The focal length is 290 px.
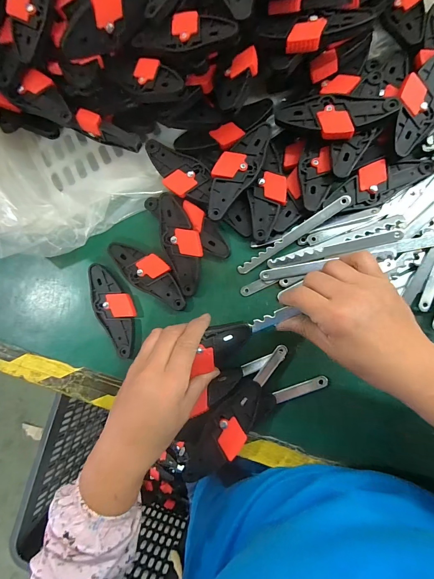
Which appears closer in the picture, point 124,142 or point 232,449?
point 232,449

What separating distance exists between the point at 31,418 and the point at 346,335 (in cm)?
135.1

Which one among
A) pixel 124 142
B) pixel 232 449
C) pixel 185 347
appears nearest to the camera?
pixel 185 347

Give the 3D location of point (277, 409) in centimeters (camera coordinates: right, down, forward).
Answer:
(7.0, 13.9, 33.4)

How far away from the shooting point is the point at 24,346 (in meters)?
0.393

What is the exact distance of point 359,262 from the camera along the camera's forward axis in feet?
0.875

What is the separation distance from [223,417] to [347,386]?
0.145 m

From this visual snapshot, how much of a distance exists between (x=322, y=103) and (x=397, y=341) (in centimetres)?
26.5

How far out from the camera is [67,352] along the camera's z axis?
0.388 m

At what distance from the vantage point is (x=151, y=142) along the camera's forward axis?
1.187 feet

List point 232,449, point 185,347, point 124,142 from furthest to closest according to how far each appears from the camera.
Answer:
point 124,142 > point 232,449 > point 185,347

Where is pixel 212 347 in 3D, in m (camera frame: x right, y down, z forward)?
(-0.005, 0.060, 0.298)

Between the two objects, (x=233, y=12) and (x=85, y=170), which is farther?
(x=85, y=170)

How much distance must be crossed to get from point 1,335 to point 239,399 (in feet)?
1.115

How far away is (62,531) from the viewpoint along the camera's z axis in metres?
0.232

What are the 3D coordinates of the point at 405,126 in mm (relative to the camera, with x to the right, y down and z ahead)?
(206, -178, 316)

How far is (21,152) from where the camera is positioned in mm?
391

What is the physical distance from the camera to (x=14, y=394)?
1151 millimetres

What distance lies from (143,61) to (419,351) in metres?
0.397

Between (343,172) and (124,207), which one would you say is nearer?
(343,172)

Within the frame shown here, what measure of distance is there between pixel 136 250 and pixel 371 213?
0.288m

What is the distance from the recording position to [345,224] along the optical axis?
13.22 inches

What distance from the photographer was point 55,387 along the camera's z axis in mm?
380
